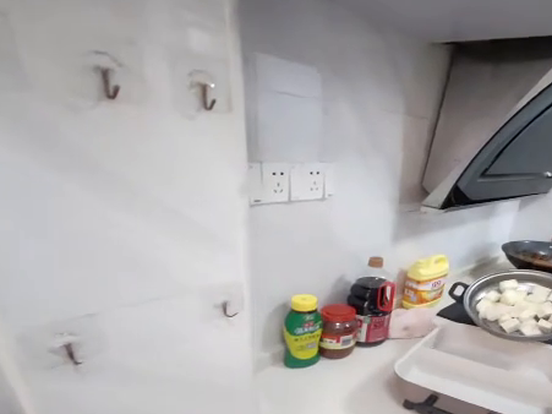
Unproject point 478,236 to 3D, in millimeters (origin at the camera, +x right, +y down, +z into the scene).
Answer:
(775, 132, 1445)

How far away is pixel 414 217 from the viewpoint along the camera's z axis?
3.675ft

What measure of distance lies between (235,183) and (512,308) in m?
0.714

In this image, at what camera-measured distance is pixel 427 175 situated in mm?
1040

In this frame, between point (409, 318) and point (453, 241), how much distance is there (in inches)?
17.51

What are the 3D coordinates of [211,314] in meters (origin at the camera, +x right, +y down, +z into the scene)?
(-0.079, 0.172, 0.497)

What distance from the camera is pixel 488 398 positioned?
0.583 meters

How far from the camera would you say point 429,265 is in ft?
3.564

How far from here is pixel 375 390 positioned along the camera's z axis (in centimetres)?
69.9

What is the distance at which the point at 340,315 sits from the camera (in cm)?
86.5

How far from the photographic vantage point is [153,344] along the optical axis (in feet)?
1.509

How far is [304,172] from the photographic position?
796 millimetres

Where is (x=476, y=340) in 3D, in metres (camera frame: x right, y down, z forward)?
(0.437, 0.385, 0.769)

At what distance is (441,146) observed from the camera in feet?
3.340
